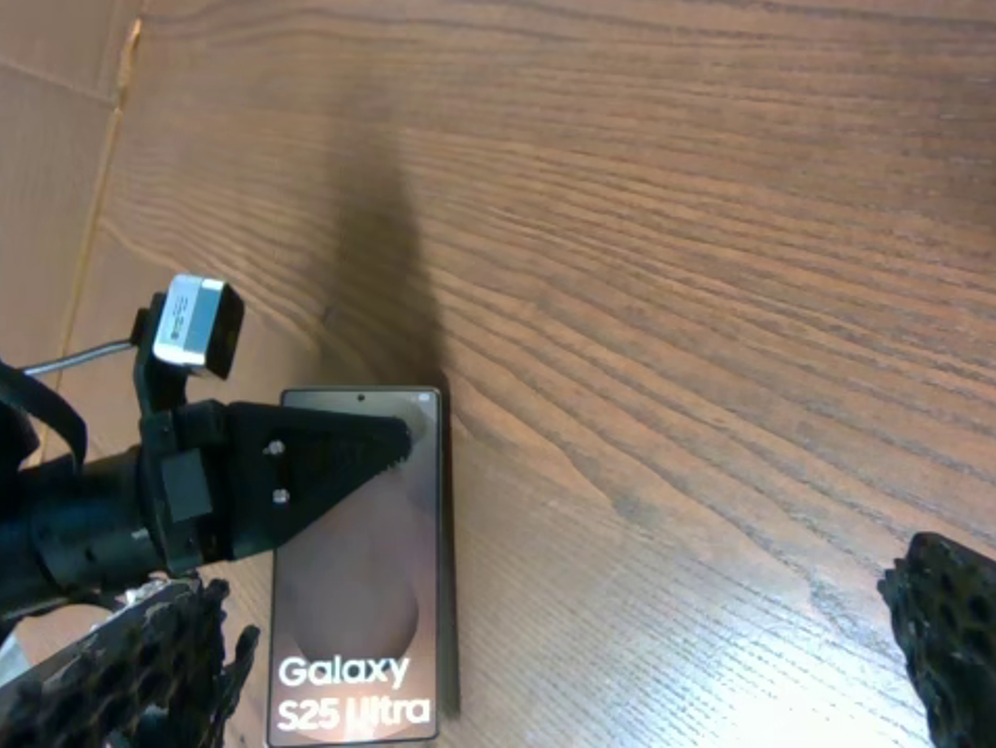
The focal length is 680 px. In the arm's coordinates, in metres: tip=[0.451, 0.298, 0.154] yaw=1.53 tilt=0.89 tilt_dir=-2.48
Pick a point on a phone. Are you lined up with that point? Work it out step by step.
Phone: at (361, 605)
Where the gripper would land, going straight down: (841, 559)
Offset right in the image ≈ -0.204 m
Offset up in the image ≈ -0.028 m
Image right, in the arm's axes = (cos(yaw), sin(yaw)) = (cos(1.53), sin(1.53)) = (0.041, 0.999)
Image up, in the arm's axes = (-sin(yaw), cos(yaw)) = (-0.999, 0.041)
Move = offset right × image right + offset up × image up = -0.204 × (0.041, 0.999) + (-0.028) × (-0.999, 0.041) = (0.020, -0.205) m
Target = tip + move = (0.451, 0.298) + (0.020, -0.205) = (0.471, 0.093) m
Length of the move = √(0.020² + (-0.205)²) = 0.206 m
Lined up (within 0.02 m)? 0.206 ≥ 0.02, so no
